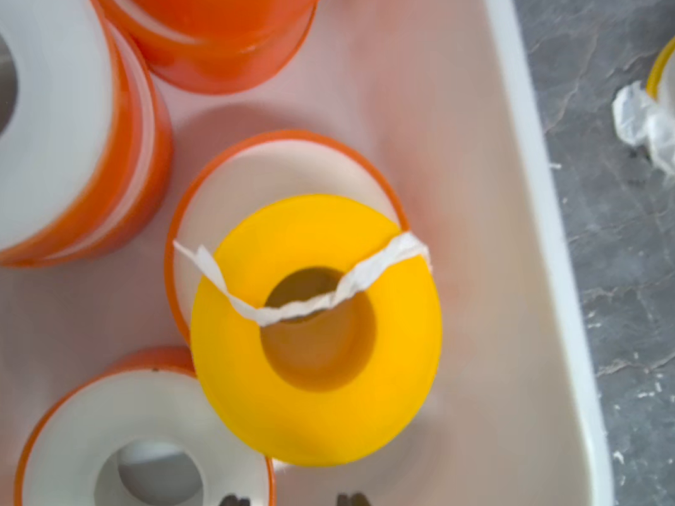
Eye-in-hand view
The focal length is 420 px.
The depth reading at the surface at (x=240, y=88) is 5.3 inches.
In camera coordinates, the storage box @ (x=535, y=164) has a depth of 3.6 inches.
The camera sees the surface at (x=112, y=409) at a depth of 4.3 inches.
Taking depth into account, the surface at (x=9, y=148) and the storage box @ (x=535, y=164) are 4.2 inches apart.
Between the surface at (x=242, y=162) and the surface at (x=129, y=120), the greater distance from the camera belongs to the surface at (x=242, y=162).
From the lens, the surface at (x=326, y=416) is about 3.5 inches away.
